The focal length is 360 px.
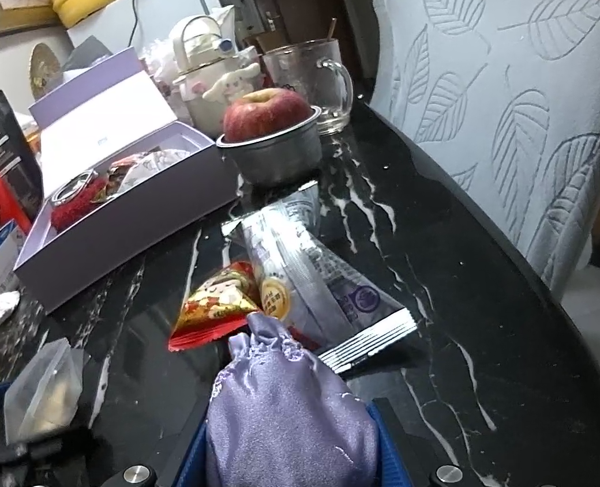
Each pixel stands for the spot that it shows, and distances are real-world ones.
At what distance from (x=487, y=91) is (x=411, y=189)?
8.06 inches

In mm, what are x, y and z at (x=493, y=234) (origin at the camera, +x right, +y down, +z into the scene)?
(122, -10, 203)

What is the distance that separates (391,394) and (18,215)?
21.99 inches

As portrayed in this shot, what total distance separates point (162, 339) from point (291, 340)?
120mm

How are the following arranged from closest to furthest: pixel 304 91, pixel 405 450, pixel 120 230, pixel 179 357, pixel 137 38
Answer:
1. pixel 405 450
2. pixel 179 357
3. pixel 120 230
4. pixel 304 91
5. pixel 137 38

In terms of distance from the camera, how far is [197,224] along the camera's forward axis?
30.9 cm

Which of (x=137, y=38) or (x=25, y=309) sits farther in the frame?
(x=137, y=38)

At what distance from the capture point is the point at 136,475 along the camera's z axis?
6.4 cm

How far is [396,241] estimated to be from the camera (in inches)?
8.61

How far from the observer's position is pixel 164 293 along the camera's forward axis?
0.240 metres

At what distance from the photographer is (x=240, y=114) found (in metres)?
0.276

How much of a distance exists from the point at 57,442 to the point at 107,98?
574 mm

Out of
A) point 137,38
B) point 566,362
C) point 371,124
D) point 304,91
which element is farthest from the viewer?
point 137,38

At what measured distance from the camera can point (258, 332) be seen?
12.1 centimetres

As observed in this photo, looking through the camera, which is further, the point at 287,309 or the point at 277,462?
the point at 287,309

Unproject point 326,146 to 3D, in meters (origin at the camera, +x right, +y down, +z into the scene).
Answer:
(0.028, -0.105, 0.371)

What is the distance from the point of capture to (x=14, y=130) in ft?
1.454

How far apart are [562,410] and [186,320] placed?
17.8 cm

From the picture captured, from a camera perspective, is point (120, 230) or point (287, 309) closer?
point (287, 309)

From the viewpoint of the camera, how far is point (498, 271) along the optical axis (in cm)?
17.7

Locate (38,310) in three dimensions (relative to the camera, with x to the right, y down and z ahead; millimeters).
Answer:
(-268, 55, 289)

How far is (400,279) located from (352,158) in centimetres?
17.4

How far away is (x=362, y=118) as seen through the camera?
0.424m
